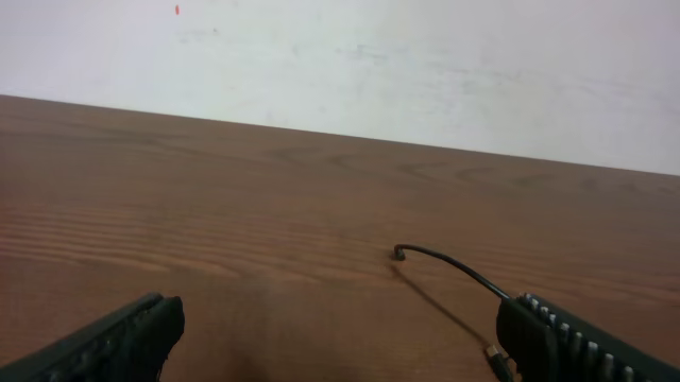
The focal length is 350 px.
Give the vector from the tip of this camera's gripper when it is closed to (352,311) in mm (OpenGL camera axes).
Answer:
(9, -70, -204)

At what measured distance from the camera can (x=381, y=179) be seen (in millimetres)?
504

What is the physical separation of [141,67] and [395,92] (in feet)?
1.35

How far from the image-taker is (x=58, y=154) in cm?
43.6

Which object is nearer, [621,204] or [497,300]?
[497,300]

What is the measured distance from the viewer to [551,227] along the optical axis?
1.519ft

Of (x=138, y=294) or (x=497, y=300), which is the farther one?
(x=497, y=300)

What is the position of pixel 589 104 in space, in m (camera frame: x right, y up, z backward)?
(0.442, 0.156, -0.612)

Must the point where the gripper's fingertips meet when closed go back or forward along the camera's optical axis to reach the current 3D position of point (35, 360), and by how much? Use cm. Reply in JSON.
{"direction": "back", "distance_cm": 3.7}

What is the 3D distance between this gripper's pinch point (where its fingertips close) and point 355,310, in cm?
21.8

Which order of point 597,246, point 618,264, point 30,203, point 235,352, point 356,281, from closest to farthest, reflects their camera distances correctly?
1. point 235,352
2. point 356,281
3. point 30,203
4. point 618,264
5. point 597,246

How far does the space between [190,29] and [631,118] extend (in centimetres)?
78.0

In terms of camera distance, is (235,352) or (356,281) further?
(356,281)

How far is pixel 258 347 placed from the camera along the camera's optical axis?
258mm

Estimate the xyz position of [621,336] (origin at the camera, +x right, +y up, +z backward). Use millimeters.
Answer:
(260, -136, -319)

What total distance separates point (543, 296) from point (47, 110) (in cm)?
73.0

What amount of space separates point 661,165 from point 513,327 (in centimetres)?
84.6

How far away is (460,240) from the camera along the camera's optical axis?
409mm

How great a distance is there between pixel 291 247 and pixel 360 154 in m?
0.26

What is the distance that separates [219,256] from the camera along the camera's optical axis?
0.33 meters

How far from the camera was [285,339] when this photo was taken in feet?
0.88

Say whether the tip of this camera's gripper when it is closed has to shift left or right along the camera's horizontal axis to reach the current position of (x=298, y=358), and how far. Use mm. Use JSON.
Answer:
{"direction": "left", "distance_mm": 32}

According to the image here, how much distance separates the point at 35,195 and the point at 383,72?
0.48 m

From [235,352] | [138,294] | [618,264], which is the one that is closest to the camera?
[235,352]

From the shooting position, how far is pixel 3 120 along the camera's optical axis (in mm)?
489

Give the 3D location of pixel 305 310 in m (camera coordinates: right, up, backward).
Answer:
(-0.031, -0.101, -0.293)

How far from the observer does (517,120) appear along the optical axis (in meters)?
0.62
